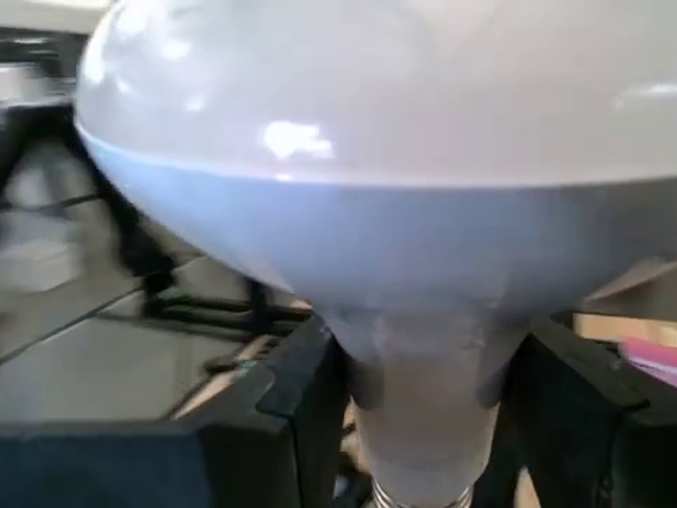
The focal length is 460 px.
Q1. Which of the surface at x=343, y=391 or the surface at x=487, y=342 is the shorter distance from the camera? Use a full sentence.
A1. Of the surface at x=343, y=391 and the surface at x=487, y=342, the one in front from the camera's view is the surface at x=487, y=342.

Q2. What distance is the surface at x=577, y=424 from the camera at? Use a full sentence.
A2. The surface at x=577, y=424 has a depth from the camera of 6 cm.

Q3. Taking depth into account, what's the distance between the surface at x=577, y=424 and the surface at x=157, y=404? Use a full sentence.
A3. As the crow flies, the surface at x=577, y=424 to the surface at x=157, y=404 is 181 cm.

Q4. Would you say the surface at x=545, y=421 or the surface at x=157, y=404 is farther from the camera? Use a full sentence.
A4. Of the surface at x=545, y=421 and the surface at x=157, y=404, the more distant from the viewpoint is the surface at x=157, y=404.

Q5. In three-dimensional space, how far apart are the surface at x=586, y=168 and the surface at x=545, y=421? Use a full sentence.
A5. The surface at x=545, y=421 lies at a distance from the surface at x=586, y=168 of about 5 cm.

